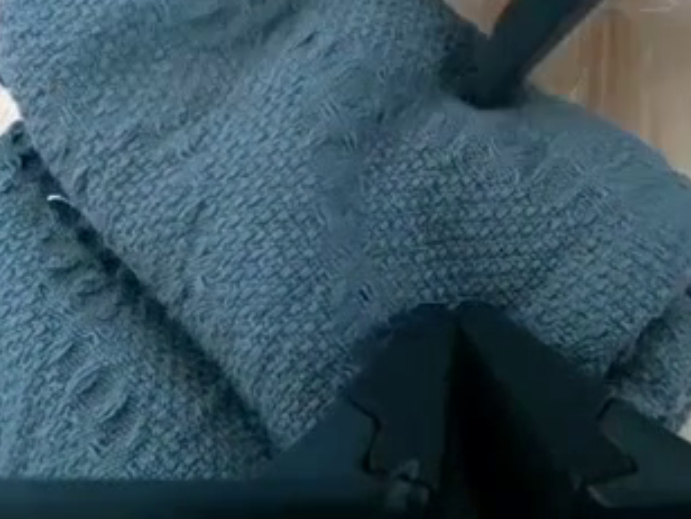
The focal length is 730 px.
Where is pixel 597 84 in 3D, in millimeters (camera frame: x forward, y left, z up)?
(124, -45, 31)

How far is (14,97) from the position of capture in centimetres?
12.8

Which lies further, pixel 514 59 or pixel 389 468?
pixel 514 59

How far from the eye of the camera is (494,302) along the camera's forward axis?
0.357 ft

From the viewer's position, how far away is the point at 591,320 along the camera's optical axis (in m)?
0.103

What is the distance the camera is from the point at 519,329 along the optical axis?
0.304ft

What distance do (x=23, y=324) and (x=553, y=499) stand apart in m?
0.090

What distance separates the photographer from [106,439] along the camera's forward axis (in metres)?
0.112

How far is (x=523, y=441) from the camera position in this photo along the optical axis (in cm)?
7.2

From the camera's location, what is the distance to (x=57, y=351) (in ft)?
0.385

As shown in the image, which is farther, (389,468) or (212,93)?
(212,93)

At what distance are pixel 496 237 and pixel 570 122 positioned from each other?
0.087 ft

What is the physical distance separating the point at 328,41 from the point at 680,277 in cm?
7.0

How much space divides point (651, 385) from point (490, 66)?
0.187 ft

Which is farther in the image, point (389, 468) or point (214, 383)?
point (214, 383)

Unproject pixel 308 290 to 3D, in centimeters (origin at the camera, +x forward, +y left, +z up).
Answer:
(11.2, 0.5, -0.5)

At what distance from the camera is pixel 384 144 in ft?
0.391

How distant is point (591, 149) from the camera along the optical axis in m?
0.116

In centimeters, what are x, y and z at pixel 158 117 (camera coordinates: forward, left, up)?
(12.4, 3.1, 2.4)

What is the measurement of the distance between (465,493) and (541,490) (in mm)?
29

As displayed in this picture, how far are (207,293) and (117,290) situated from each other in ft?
0.059
